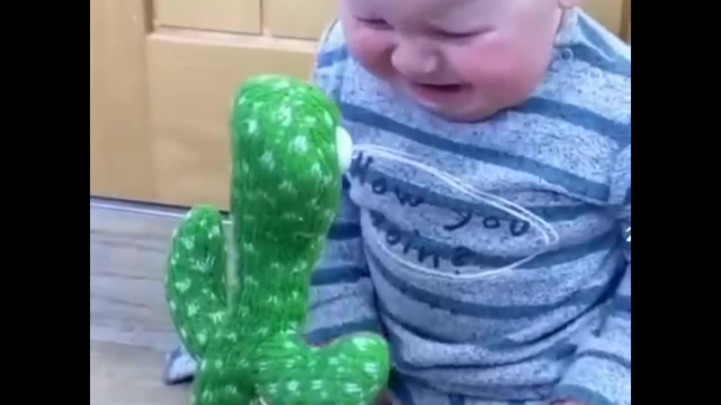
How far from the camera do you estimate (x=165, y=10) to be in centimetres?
124

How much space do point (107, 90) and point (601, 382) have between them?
0.69 m

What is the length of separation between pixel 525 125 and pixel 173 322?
27 centimetres

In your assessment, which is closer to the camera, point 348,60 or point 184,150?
point 348,60

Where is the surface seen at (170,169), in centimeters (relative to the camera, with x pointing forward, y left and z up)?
(131, 21, 4)

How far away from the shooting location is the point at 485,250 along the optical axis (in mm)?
818

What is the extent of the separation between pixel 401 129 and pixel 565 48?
12cm

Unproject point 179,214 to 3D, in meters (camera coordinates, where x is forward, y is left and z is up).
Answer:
(1.33, 0.20, -0.01)

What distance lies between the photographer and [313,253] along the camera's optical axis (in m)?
0.71

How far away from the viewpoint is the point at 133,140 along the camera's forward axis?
1302 mm

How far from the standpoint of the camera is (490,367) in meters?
0.85

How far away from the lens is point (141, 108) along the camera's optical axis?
1.28 m

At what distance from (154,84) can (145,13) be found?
8 centimetres

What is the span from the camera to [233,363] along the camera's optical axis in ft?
2.36

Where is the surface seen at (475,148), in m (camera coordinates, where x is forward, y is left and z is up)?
(0.81, -0.08, 0.04)

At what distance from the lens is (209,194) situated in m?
1.31

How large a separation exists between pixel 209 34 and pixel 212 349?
0.58 metres

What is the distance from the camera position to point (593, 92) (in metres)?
0.80

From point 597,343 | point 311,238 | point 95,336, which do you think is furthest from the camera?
point 95,336

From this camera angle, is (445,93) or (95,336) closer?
(445,93)

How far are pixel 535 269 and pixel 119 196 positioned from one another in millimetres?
658

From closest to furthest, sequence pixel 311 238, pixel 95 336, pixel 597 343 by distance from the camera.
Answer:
pixel 311 238
pixel 597 343
pixel 95 336
